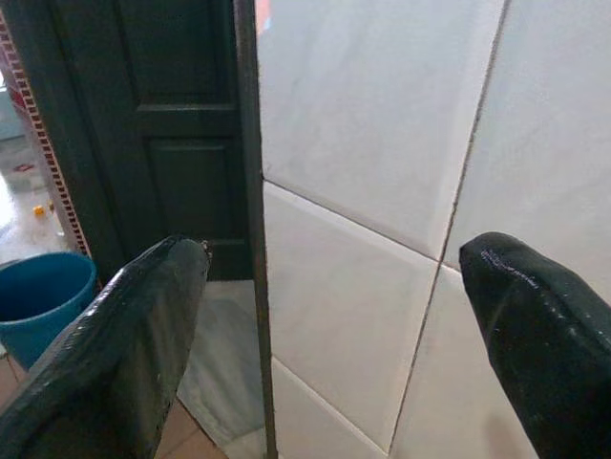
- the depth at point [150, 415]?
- 6.8 centimeters.
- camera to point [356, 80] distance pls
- 24.0 centimeters.
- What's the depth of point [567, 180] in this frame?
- 17.8 centimeters.
